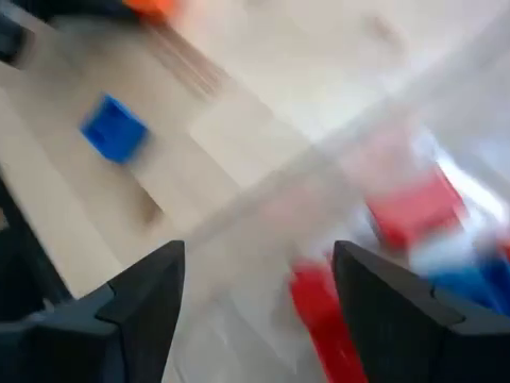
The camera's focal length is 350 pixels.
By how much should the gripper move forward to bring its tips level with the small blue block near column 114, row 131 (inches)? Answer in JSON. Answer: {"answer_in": 5.3}
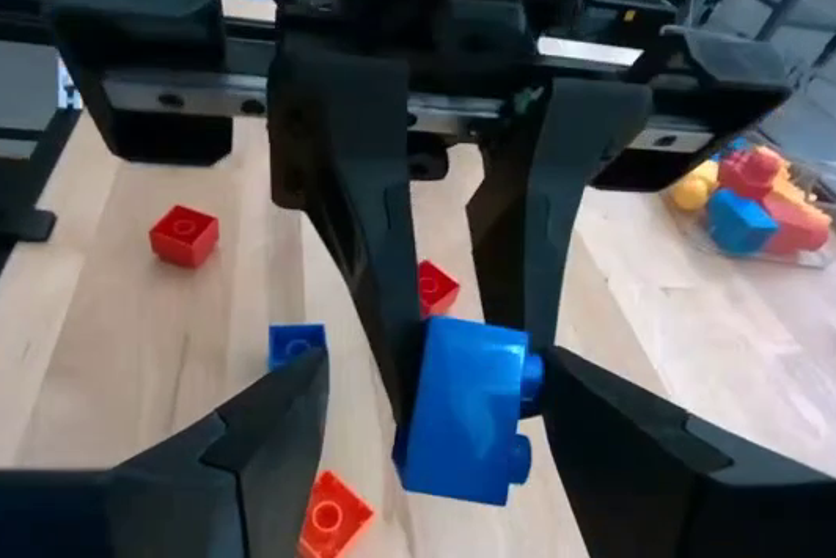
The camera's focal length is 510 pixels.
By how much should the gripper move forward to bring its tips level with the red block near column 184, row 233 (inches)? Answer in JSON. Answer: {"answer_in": 8.8}
